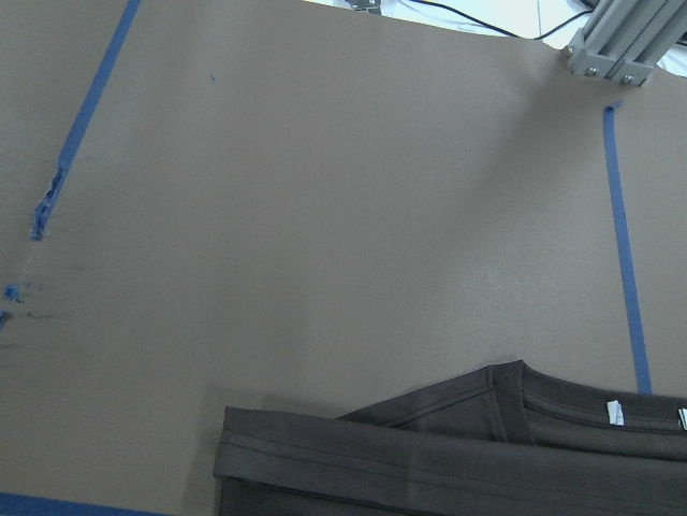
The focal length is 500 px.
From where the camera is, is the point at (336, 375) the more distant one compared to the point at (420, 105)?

no

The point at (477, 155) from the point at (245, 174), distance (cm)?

17.5

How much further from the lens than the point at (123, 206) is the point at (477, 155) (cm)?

5.5

